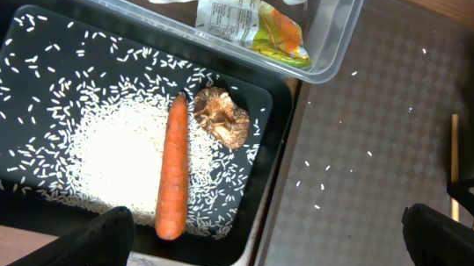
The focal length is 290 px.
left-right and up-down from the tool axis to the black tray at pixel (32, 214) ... Left: 21 cm, down: 11 cm
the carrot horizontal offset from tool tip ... Left: 9 cm
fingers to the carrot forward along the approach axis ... 14 cm
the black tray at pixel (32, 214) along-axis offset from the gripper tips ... 11 cm
